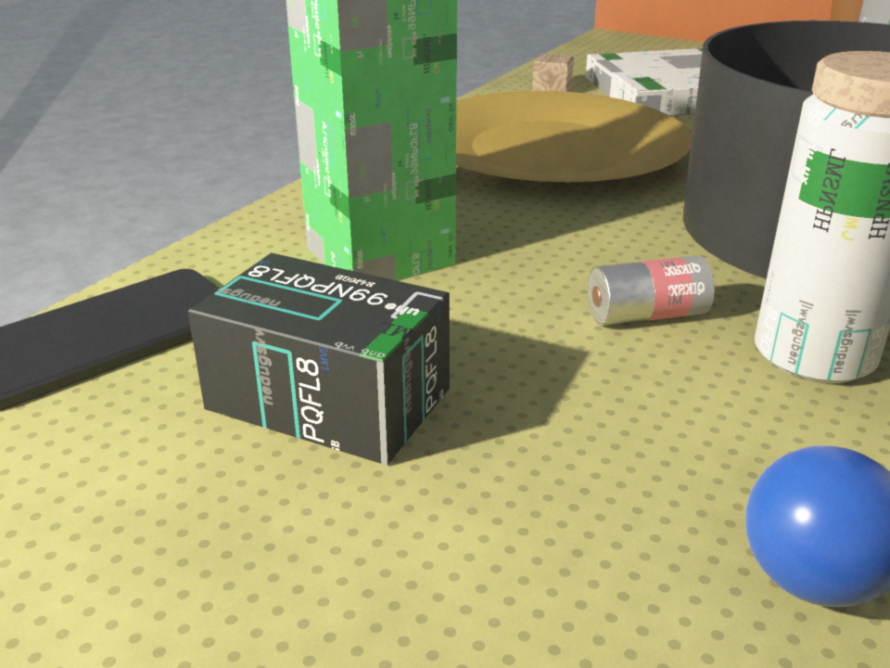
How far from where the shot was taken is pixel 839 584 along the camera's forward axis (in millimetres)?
304

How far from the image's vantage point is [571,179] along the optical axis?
0.646 metres

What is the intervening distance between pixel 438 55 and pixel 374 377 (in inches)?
8.15

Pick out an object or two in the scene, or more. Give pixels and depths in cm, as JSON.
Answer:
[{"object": "ball", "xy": [823, 525], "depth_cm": 30.2}, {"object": "box", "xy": [324, 354], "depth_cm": 38.3}]

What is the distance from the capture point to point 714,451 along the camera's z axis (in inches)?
16.08

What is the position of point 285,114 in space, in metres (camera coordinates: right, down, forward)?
(-0.570, -0.781, 3.234)

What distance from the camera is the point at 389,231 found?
529mm

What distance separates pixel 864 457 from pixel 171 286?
37.5 centimetres

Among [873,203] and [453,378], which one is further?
[453,378]

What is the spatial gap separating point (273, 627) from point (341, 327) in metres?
0.129

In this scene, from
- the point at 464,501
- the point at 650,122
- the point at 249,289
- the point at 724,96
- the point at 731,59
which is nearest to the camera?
the point at 464,501

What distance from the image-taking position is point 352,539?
0.360 meters

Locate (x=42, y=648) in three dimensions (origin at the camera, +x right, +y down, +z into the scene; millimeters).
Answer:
(-140, 109, 315)

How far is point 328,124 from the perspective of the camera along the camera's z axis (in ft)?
1.643

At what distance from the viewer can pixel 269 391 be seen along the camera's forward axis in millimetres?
408

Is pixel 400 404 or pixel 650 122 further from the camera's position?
pixel 650 122

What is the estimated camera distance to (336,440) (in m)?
0.404

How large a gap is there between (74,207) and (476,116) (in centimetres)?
204.0
